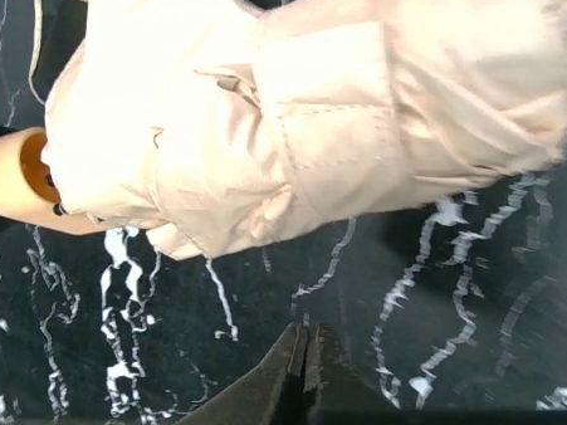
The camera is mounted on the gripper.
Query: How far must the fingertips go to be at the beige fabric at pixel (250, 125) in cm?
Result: Around 5.7 centimetres.
